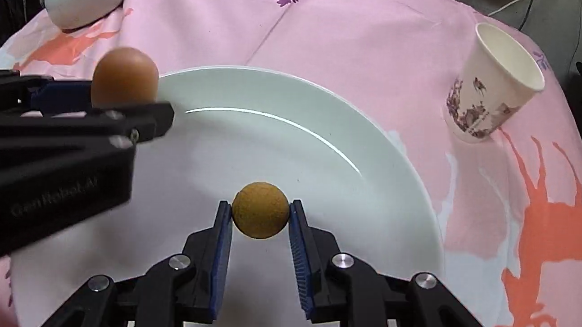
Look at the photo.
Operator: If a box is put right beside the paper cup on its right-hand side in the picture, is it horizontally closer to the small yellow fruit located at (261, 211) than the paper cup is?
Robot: no
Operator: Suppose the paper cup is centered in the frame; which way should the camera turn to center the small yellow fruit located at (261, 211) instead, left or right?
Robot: left
